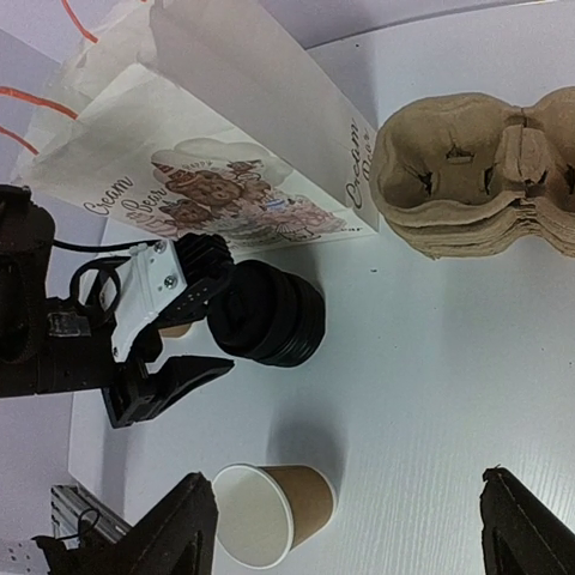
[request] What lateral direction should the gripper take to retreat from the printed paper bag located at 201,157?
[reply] Right
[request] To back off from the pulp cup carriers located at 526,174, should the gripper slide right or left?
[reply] Left
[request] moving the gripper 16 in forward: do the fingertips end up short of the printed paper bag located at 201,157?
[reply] No
